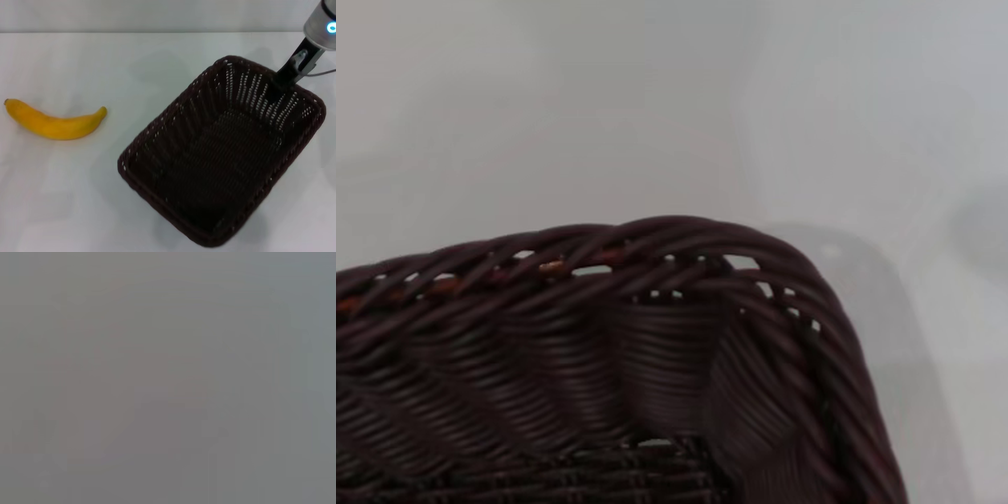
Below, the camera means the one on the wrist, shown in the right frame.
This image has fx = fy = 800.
How far from the camera would you say the surface at <631, 39> is?
Roughly 31.8 centimetres from the viewpoint.
Let me check the distance from the surface at <919, 21> to the surface at <983, 447>.
Estimated: 15.9 centimetres.
How far is the surface at <1004, 250> from me, looking through this camera?
It's about 29.2 centimetres away.
Work out how far the surface at <631, 39> is from the surface at <836, 212>.
About 10.5 centimetres, straight-line.
What's the distance from my viewpoint to the surface at <519, 93>?
Approximately 31.8 centimetres.
Where along the depth axis is the surface at <691, 446>, counting from the camera?
Its depth is about 27.2 centimetres.
Taking depth into account, what's the distance between the surface at <691, 446> and the surface at <519, 93>?
15.2 centimetres or so.
So how far away from us is the surface at <836, 212> in this picture?
Roughly 29.8 centimetres.
